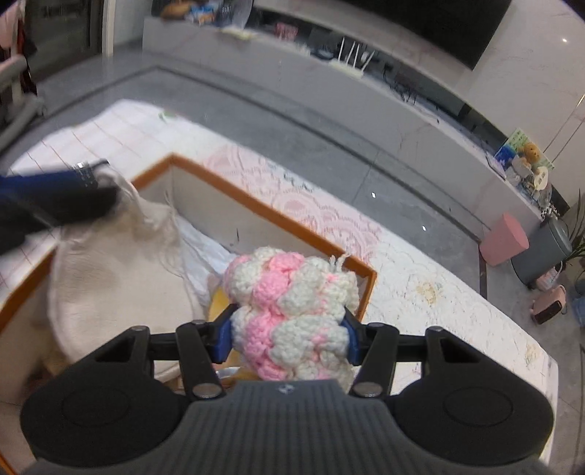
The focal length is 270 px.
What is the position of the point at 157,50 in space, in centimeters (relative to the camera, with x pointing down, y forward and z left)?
(-145.0, 147.0, 97.9)

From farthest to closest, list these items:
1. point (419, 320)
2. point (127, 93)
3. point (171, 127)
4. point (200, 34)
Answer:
point (200, 34), point (127, 93), point (171, 127), point (419, 320)

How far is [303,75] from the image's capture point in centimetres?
126.6

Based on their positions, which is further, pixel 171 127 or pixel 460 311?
pixel 171 127

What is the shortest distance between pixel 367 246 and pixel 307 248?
0.616 feet

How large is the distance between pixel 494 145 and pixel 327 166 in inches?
43.45

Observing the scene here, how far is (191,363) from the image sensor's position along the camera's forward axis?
66 millimetres

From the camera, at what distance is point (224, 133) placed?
1.089 m

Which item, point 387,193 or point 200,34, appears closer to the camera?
point 387,193

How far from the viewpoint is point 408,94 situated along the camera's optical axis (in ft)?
4.188

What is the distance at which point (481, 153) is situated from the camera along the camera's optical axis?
3.869 ft

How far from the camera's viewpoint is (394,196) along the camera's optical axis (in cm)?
115.6

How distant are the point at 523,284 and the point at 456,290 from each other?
1.330m

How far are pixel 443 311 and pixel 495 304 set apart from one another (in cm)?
96.3

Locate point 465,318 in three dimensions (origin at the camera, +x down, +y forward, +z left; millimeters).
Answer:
(113, 354, -277)

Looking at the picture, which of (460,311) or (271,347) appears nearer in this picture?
(271,347)

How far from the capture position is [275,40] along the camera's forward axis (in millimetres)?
1265

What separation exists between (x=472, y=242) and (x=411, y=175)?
18.77 inches

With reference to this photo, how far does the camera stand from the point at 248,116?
3.963ft

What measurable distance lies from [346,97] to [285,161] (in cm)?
56.2

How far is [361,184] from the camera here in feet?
3.692

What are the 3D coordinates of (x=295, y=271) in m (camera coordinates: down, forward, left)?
(0.011, 0.120, -0.003)

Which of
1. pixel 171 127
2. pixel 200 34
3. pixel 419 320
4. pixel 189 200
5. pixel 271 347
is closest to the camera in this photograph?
pixel 271 347
